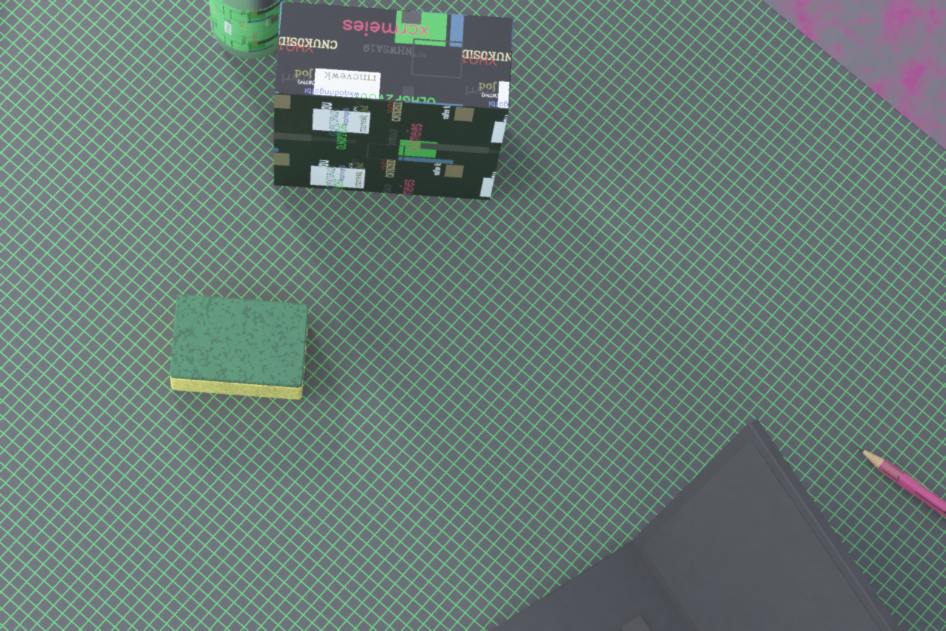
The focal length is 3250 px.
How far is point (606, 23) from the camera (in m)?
2.413
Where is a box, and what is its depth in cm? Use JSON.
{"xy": [390, 100], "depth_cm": 217.2}
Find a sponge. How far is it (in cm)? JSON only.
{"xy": [239, 346], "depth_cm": 228.7}
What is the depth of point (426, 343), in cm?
233.8
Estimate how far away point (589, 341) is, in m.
2.346
